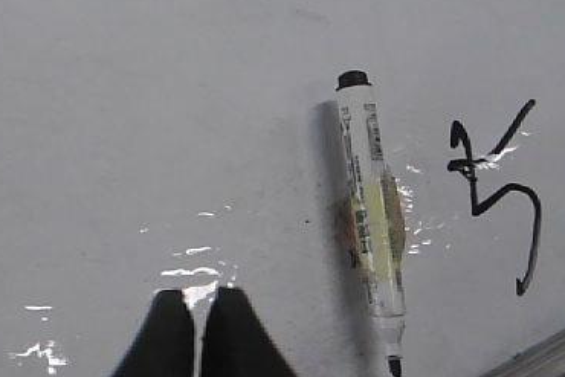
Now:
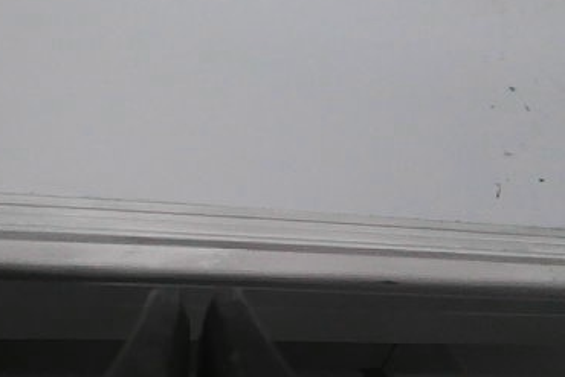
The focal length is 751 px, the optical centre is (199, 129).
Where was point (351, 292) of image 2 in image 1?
out of view
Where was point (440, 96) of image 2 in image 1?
out of view
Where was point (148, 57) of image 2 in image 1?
out of view
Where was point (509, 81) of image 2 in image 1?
out of view
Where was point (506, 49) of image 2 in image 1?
hidden
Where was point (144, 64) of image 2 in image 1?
out of view
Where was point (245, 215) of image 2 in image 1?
out of view
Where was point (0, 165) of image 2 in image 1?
out of view
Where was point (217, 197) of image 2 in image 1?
out of view
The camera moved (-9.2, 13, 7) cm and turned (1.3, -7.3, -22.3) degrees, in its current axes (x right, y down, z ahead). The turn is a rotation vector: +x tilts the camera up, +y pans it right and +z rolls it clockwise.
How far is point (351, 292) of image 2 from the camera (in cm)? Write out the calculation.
Same point in image 1: out of view, so can't triangulate
Estimated depth: about 20.7 cm
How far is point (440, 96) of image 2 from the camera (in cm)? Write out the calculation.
Same point in image 1: out of view, so can't triangulate
Estimated depth: about 22.7 cm
